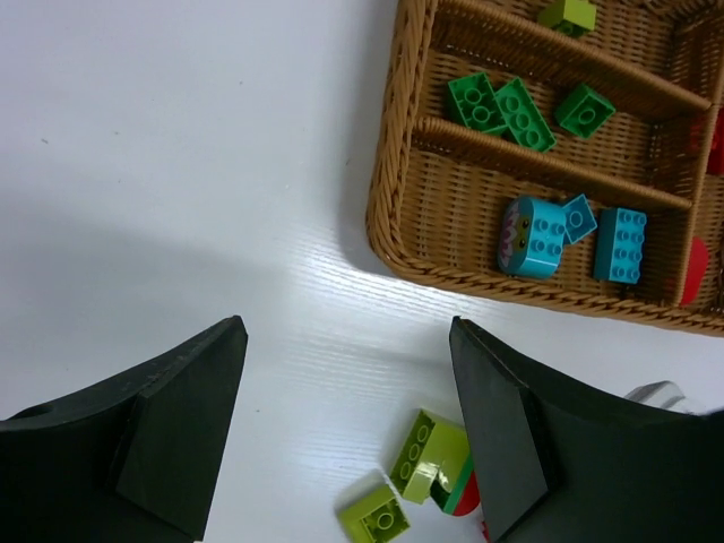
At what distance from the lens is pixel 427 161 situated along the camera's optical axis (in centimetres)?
34.7

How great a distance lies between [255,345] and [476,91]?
25.4 cm

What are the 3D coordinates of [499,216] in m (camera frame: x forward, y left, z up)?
(0.369, -0.111, 0.046)

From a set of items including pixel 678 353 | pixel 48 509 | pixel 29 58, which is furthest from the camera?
pixel 678 353

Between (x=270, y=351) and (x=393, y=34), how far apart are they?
260 mm

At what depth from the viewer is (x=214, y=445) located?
0.396ft

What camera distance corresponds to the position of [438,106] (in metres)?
0.35

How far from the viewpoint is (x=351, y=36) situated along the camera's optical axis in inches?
13.10

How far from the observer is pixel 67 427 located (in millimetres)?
62

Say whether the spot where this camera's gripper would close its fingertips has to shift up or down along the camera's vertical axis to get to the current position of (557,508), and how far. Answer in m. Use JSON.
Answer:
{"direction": "down", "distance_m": 0.019}

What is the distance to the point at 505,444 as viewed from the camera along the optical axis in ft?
0.31

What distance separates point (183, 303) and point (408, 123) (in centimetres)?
19.7

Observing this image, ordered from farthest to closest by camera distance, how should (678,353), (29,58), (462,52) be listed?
(678,353) > (462,52) > (29,58)

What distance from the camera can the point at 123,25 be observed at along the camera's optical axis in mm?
290

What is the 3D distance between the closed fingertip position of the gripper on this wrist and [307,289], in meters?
0.19

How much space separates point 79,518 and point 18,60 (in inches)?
12.60

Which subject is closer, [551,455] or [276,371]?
[551,455]

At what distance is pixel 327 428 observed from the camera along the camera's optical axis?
1.135ft

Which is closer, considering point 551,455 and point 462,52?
point 551,455

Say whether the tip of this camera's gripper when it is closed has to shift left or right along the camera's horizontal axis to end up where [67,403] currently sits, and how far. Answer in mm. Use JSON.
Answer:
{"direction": "left", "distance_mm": 47}

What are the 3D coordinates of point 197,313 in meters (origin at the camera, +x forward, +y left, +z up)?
(0.314, 0.120, -0.030)

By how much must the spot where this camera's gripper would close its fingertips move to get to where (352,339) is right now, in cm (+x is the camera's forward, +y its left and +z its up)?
(19.8, 0.4, -3.5)

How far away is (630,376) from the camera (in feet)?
1.41

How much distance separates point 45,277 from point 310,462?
22.7cm

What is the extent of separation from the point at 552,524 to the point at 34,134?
13.54 inches

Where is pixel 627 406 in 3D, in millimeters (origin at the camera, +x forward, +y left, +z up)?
(75, -44, -23)

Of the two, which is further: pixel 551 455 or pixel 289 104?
pixel 289 104
